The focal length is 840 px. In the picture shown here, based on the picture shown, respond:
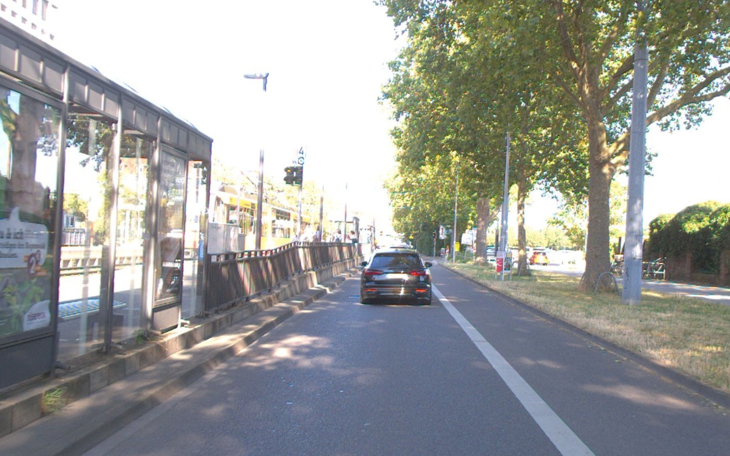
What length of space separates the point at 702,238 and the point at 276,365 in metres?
36.4

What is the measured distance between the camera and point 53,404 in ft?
22.0

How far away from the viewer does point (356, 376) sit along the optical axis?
9581mm

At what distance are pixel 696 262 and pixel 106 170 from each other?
130ft

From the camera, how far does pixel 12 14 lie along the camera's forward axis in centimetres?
715

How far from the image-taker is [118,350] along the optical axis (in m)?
8.83

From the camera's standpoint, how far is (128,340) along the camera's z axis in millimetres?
9594

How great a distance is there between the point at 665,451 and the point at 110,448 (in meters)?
4.10

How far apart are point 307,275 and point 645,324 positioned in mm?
12462

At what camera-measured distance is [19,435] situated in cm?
601

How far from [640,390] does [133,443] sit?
5.26m

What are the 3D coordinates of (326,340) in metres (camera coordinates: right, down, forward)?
(-0.60, 1.70, 13.42)

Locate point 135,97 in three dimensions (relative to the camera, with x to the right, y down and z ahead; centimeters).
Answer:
(-239, -130, 896)

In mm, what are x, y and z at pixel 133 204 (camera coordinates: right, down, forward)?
(-2467, -234, 9157)

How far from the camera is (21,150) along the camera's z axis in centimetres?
640

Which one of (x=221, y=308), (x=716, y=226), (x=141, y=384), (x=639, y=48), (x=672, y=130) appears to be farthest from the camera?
(x=716, y=226)

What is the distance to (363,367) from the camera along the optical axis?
34.0 feet

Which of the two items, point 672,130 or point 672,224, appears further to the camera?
point 672,224

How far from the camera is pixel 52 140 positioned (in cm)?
703

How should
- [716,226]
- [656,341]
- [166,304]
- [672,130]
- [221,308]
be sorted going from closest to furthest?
[166,304]
[656,341]
[221,308]
[672,130]
[716,226]

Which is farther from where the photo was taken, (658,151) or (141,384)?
(658,151)

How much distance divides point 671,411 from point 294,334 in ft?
24.6
